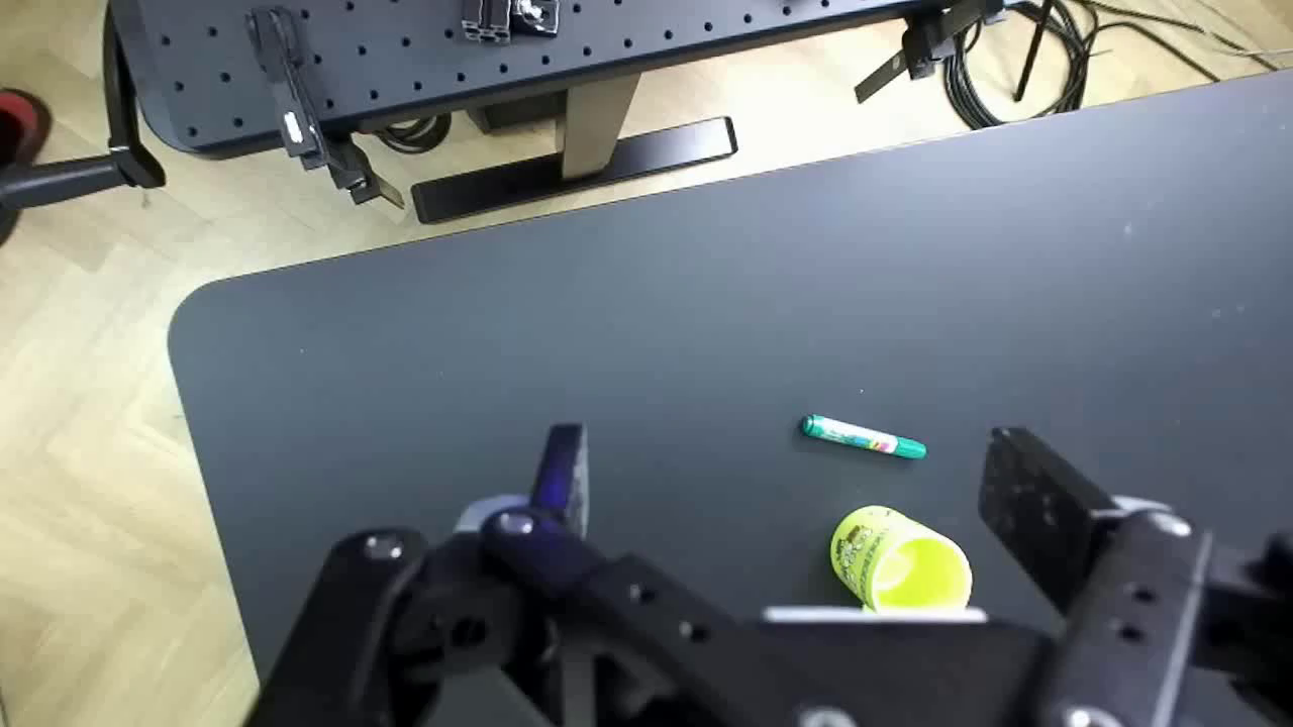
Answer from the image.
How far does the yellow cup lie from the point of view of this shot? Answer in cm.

Approximately 69.8 cm

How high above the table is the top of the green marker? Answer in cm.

Approximately 2.1 cm

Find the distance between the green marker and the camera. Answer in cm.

Approximately 66.6 cm

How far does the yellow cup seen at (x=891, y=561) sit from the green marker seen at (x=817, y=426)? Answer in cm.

Approximately 15.4 cm

